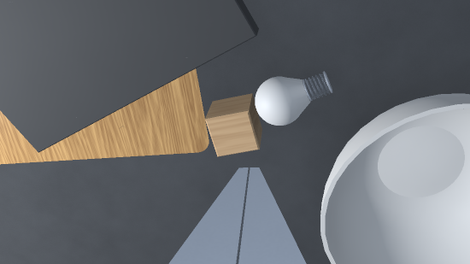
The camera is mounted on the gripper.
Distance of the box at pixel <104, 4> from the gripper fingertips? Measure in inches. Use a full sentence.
Right now, the box at pixel <104, 4> is 6.8 inches from the gripper tips.
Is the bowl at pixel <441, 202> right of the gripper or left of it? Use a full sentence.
To center on the bowl at pixel <441, 202>, the arm must translate right.
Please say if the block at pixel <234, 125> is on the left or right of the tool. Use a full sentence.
The side of the gripper that the block at pixel <234, 125> is on is the left.
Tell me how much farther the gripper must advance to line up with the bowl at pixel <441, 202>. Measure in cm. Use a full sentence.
Projected onto the approach axis, the distance from the fingertips to the bowl at pixel <441, 202> comes to 14.3 centimetres.
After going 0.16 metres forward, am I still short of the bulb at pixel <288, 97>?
No.
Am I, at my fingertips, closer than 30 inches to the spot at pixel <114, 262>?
Yes.
